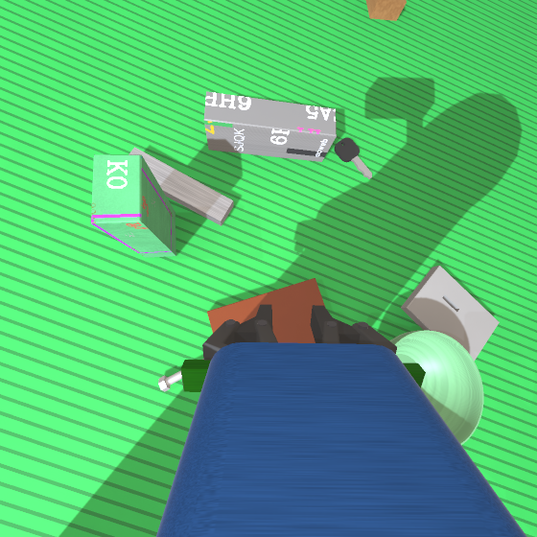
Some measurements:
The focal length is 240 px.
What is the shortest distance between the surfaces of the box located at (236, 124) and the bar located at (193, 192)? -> Approx. 4 centimetres
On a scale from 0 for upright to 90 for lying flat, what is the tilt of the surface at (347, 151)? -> Approx. 90°
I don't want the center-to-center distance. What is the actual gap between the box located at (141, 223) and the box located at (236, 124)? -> Approx. 7 centimetres
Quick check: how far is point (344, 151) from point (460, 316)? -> Approx. 19 centimetres
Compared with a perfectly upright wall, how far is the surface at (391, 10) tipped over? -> Approx. 0°
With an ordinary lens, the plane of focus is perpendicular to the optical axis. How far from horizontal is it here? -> Approx. 13°
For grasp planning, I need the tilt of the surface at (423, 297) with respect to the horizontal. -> Approx. 1°
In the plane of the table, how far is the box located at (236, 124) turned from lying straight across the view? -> Approx. 1°
